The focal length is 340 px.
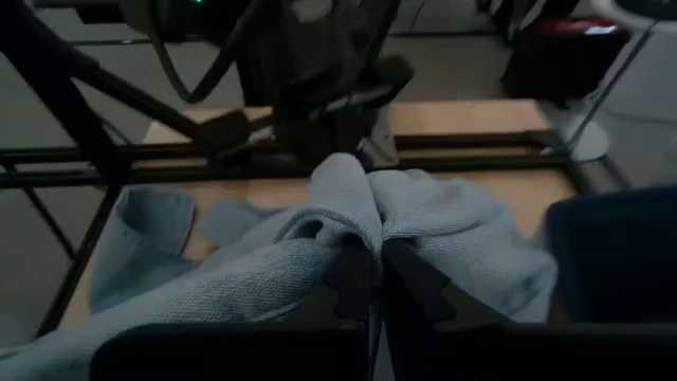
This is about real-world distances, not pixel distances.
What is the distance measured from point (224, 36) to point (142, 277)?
350mm

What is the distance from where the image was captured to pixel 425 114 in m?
0.673

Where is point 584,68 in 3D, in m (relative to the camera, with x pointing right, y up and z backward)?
(1.186, 0.602, -1.648)

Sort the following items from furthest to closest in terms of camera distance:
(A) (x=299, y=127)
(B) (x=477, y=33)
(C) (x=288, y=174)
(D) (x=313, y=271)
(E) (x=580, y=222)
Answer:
(B) (x=477, y=33) → (C) (x=288, y=174) → (A) (x=299, y=127) → (E) (x=580, y=222) → (D) (x=313, y=271)

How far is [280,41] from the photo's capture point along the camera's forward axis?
0.262 meters

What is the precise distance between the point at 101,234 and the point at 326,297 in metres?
0.574

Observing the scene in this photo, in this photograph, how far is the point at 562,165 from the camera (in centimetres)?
59.3

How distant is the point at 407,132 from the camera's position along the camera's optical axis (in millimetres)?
637

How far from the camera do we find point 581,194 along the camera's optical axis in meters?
0.557

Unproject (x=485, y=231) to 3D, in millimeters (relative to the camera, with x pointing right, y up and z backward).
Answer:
(49, -13, -116)

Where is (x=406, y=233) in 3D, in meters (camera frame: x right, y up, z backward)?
(0.020, -0.012, -0.104)

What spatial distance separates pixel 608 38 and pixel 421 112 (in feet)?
4.783

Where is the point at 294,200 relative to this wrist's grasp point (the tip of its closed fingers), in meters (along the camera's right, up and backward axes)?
(-0.084, 0.005, -0.441)

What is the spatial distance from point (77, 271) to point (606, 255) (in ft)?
1.965

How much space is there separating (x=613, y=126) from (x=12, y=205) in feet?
7.568

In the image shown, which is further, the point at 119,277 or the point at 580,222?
the point at 119,277

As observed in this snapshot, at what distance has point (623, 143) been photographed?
167.0 centimetres

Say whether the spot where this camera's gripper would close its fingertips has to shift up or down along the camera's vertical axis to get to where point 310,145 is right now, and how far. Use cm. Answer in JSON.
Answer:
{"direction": "up", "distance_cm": 5.7}

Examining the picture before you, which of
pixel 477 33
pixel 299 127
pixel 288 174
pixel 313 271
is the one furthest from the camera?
pixel 477 33

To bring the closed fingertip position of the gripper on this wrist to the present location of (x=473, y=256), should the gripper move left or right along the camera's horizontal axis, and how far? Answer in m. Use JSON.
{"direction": "right", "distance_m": 0.033}

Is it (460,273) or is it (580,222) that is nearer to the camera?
(460,273)

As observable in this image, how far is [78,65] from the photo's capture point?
415 millimetres

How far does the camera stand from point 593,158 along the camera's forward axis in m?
1.521

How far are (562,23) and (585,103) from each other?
44.0cm

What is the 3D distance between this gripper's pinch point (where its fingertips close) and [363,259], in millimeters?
24

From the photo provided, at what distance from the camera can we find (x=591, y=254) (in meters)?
0.226

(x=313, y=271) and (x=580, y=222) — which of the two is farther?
(x=580, y=222)
